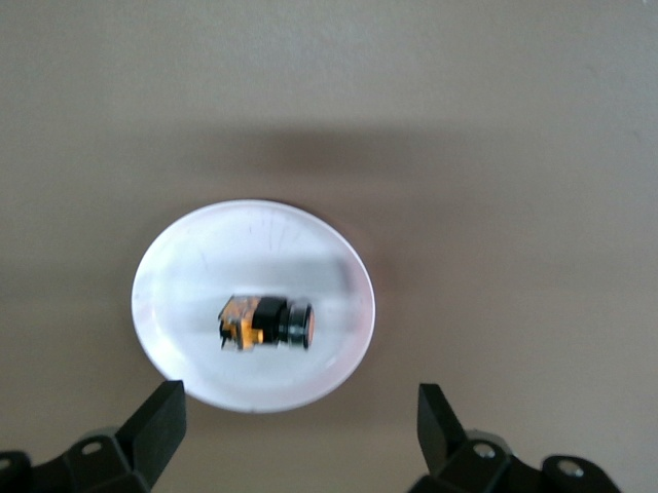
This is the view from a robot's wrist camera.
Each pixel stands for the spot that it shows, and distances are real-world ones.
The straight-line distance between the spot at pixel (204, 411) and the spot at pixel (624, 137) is 40.9 cm.
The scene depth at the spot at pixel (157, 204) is 29.1 cm.
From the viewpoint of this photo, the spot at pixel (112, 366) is 33.8 cm away.
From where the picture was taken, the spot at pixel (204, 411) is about 36.0 cm away.
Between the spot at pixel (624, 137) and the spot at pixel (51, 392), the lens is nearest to the spot at pixel (624, 137).
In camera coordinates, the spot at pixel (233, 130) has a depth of 27.5 cm.
